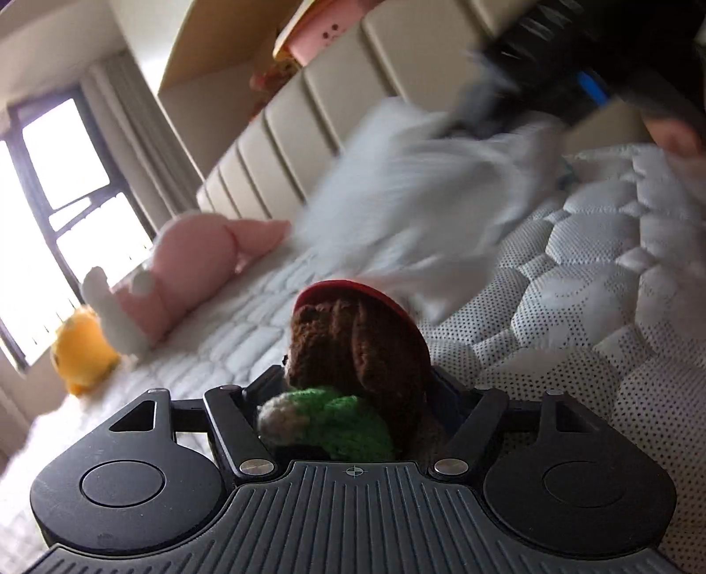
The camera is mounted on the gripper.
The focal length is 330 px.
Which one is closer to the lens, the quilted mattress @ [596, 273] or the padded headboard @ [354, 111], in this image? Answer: the quilted mattress
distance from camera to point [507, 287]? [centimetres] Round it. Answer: 17 cm
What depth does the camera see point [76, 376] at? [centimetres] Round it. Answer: 62 cm
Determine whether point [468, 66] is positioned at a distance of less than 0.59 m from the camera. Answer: yes
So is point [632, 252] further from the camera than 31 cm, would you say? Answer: no
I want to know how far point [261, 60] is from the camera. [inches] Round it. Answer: 51 in
